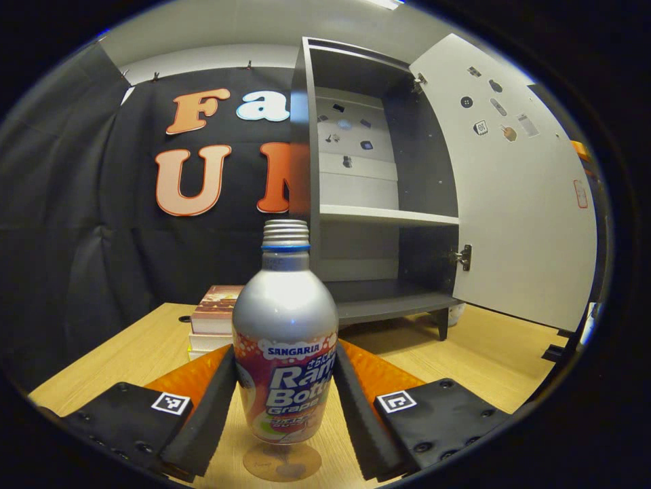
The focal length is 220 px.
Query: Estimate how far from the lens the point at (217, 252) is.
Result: approx. 667 millimeters
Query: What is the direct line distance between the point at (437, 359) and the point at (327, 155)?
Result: approx. 670 millimeters
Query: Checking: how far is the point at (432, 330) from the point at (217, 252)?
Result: approx. 740 millimeters
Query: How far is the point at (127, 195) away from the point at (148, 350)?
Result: approx. 675 millimeters
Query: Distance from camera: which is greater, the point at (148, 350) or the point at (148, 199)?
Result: the point at (148, 199)
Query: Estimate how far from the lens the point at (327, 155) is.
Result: approx. 602 millimeters
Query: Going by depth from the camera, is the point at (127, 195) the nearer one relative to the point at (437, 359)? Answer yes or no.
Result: no
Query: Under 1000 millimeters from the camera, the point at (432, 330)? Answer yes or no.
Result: yes
